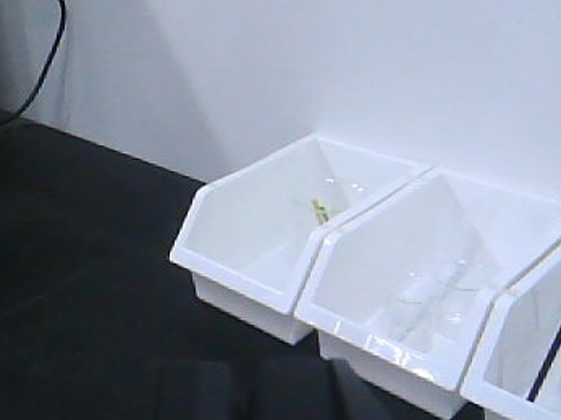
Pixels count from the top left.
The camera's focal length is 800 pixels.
The distance between the lens and the point at [341, 354] is 69.5 cm.
Of the point at [139, 29] and the point at [440, 325], the one farther from the camera is the point at [139, 29].
Looking at the point at [126, 315] and the point at [532, 256], the camera sits closer to the point at [532, 256].
Measured from the camera, the point at [73, 348] is 74.4 cm away.
Seen from the camera, the point at [519, 47] lies at a depth of 71.5 cm.
The point at [341, 354] and the point at [440, 325] sit about 11.4 cm from each other.
